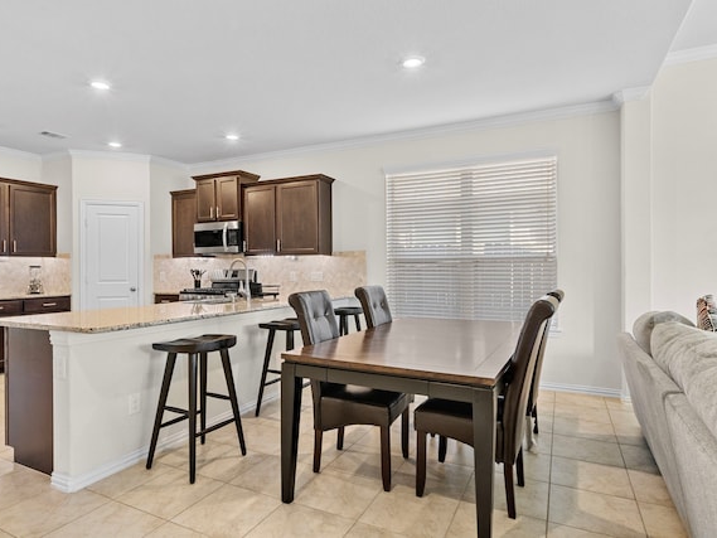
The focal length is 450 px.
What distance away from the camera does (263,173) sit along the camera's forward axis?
231 inches

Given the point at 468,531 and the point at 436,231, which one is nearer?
the point at 468,531

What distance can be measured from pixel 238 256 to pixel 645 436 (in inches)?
186

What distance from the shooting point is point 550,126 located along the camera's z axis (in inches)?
173

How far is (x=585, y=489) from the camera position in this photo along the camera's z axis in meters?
2.45

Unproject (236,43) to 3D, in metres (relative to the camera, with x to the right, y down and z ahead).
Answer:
(-0.81, -1.48, 2.97)

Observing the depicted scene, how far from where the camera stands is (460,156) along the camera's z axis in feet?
15.7

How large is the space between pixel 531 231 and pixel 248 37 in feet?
10.1

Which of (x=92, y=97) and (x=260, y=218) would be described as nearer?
(x=92, y=97)

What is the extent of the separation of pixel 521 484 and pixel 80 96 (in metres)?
4.37

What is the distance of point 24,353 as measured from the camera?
2.65 metres

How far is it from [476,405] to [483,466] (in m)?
0.25

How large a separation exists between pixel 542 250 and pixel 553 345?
0.92m

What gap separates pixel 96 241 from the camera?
18.4 feet

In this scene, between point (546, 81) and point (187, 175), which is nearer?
point (546, 81)

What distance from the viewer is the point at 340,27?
2.79 metres

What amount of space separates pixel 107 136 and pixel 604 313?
540 cm

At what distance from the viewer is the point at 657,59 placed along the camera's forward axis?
3.30 metres

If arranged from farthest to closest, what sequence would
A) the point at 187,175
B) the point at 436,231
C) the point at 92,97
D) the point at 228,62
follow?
the point at 187,175 > the point at 436,231 > the point at 92,97 > the point at 228,62

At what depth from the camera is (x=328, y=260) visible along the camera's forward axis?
5.46 m

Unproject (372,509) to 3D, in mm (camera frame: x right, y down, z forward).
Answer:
(66, 1177, 2228)

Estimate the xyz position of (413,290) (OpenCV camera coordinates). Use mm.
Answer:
(608, 235, 5034)

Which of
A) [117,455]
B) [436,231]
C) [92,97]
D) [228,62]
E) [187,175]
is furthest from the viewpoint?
[187,175]
